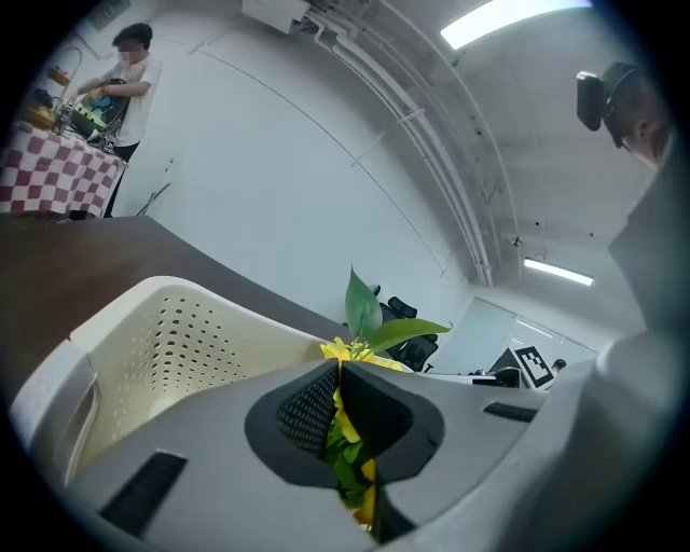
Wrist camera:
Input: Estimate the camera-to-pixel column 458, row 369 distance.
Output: Around 2.65 m.
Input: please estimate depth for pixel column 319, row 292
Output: Around 1.86 m.
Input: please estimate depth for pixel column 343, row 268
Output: Around 1.90 m.
